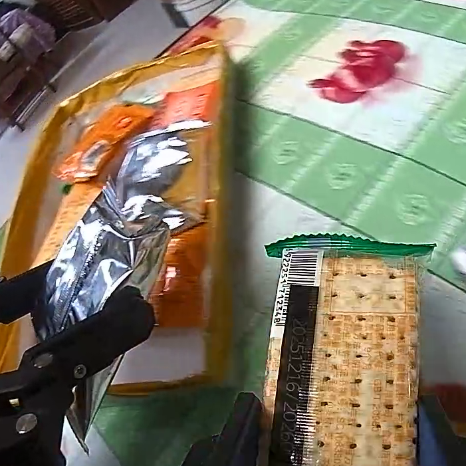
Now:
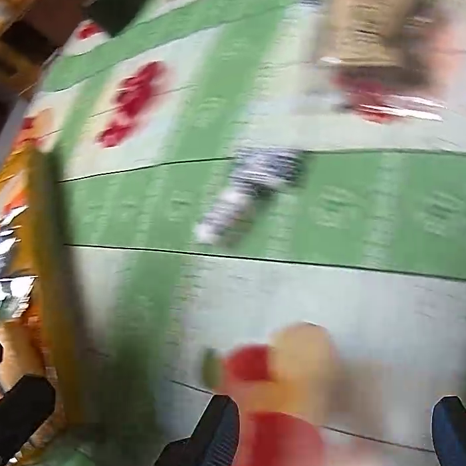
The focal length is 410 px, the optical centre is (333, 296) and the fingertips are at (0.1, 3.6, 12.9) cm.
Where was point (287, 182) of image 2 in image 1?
out of view
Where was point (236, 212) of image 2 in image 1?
out of view
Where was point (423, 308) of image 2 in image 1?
out of view
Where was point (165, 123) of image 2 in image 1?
[405, 112]
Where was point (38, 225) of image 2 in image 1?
[223, 138]
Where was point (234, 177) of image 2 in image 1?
out of view
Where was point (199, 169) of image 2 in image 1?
[447, 185]
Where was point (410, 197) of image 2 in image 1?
out of view
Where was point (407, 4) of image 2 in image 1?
out of view
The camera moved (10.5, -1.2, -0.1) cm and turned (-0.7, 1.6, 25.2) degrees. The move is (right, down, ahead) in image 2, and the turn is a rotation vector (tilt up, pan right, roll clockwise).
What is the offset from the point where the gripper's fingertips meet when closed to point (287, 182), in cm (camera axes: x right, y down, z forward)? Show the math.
Match in image 1: out of view, so can't triangulate
Estimated depth ≈ 19.1 cm
Right of the camera ≈ -2.2 cm
Down from the camera ≈ -5.5 cm
Offset = (right, down, depth) − fingertips = (-2.2, -5.5, 19.1) − (0.1, 3.6, 12.9) = (-2.3, -9.1, 6.2) cm
Would the fingertips close on that exact spot? no
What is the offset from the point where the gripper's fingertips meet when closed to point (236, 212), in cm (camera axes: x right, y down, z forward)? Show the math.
Match in image 1: out of view, so can't triangulate
Estimated depth ≈ 18.7 cm
Right of the camera ≈ -4.6 cm
Down from the camera ≈ -4.0 cm
Offset = (right, down, depth) − fingertips = (-4.6, -4.0, 18.7) − (0.1, 3.6, 12.9) = (-4.7, -7.6, 5.8) cm
Would the fingertips close on that exact spot? no
